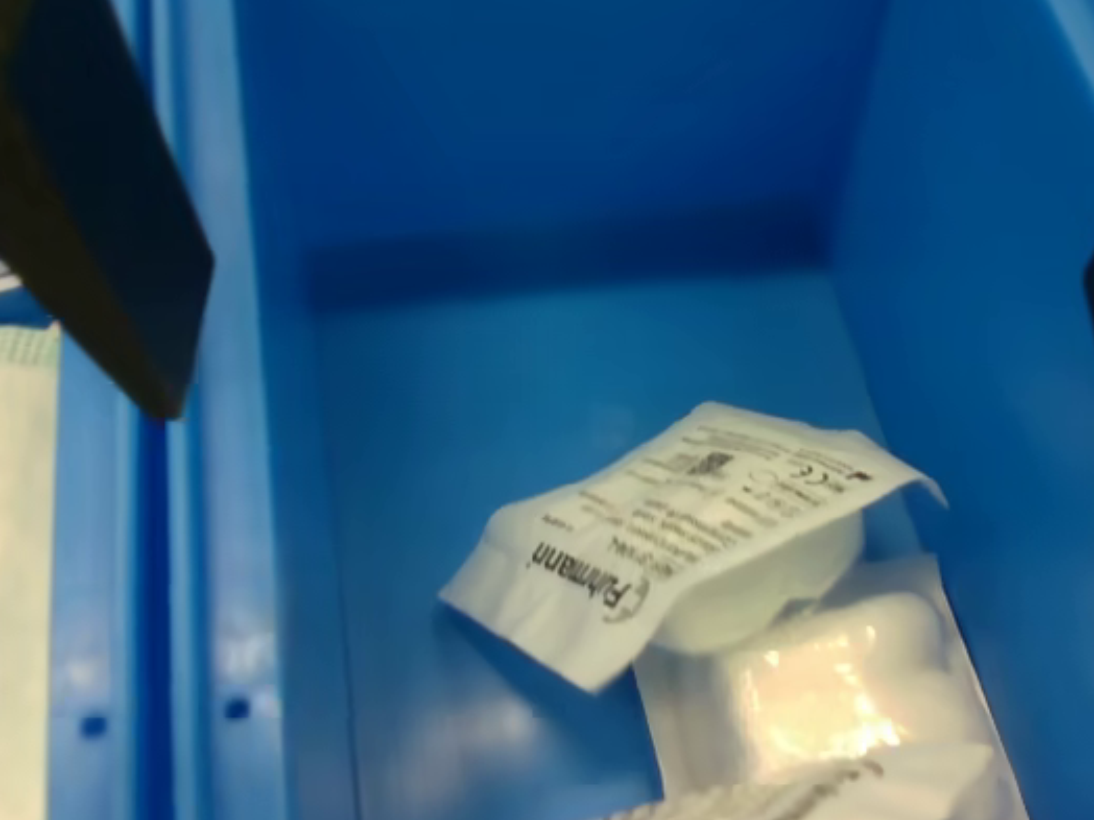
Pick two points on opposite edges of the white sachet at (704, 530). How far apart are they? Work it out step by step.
Real size ≈ 8.4 cm
Edges: (500, 636), (873, 444)
Size in pixels = √((873 - 500)² + (636 - 444)²) = 420 px
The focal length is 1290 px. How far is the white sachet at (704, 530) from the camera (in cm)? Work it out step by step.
Distance = focal length × real size / size in pixels = 1290 × 8.4 / 420 = 25.8 cm
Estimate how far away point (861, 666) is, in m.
0.242
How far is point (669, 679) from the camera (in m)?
0.256
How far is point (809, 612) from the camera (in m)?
0.245
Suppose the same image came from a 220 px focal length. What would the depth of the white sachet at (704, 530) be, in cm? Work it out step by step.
Distance = focal length × real size / size in pixels = 220 × 8.4 / 420 = 4.4 cm
